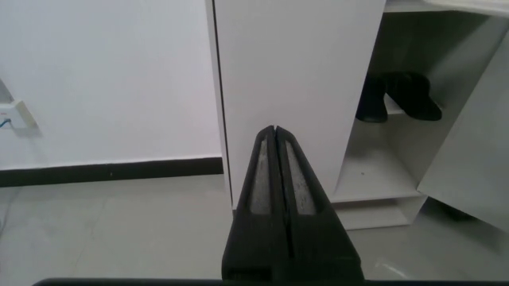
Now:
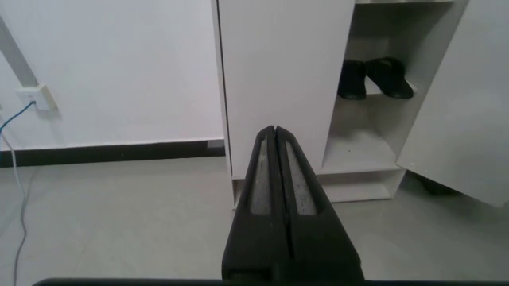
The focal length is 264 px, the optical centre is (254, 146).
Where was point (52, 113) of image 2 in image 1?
[30, 130]
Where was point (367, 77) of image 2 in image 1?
[386, 95]
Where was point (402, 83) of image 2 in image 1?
[428, 104]
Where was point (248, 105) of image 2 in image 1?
[252, 132]
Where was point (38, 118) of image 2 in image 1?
[15, 136]
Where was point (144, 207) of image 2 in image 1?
[134, 236]
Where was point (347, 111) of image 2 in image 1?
[359, 127]
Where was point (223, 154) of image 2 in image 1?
[221, 172]
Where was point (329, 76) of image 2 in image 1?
[348, 99]
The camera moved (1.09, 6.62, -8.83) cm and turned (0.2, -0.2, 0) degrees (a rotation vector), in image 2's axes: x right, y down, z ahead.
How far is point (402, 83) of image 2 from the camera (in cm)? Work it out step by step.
In image 1: (428, 104)
Lens distortion: small
Corrected for the turn = (428, 104) rotated by (-0.2, 0.2, 0) degrees = (429, 105)
Disparity in x = 429 - 402 = 27 px
Pixels from centre = 429 - 254 = 175 px
Depth = (focal length × move right - pixels from centre × move ahead) / disparity = (264 × 1.09 - 175 × (-8.83)) / 27 = (287.76 - (-1545.25)) / 27 = 1833.01 / 27 = 67.9 cm
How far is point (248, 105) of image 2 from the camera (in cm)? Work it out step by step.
In image 1: (252, 132)
Lens distortion: small
Corrected for the turn = (252, 132) rotated by (-0.2, 0.2, 0) degrees = (253, 133)
Disparity in y = 133 - 105 = 28 px
Pixels from centre = 133 - 146 = -13 px
Depth = (focal length × move down - pixels from centre × move ahead) / disparity = (264 × 6.62 - (-13) × (-8.83)) / 28 = (1747.68 - 114.79) / 28 = 1632.89 / 28 = 58.3 cm
